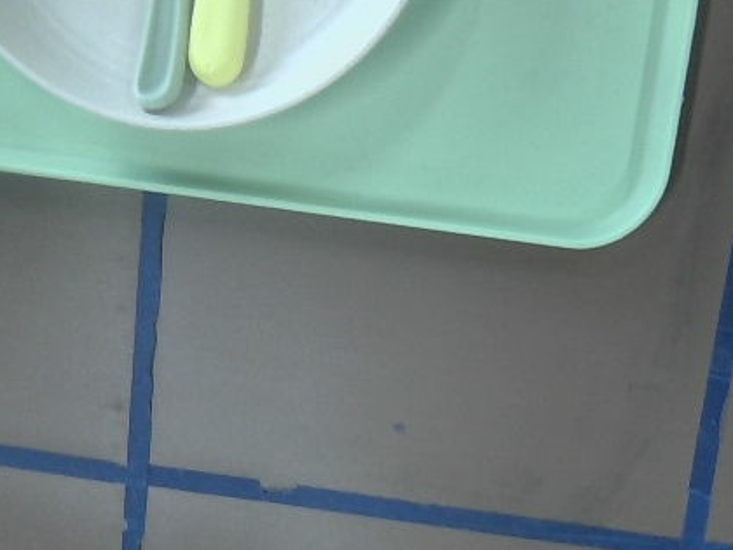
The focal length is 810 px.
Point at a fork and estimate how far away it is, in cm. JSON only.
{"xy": [227, 18], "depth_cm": 30.4}
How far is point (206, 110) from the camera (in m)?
0.310
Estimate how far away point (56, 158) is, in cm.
33.0
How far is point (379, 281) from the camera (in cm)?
33.6
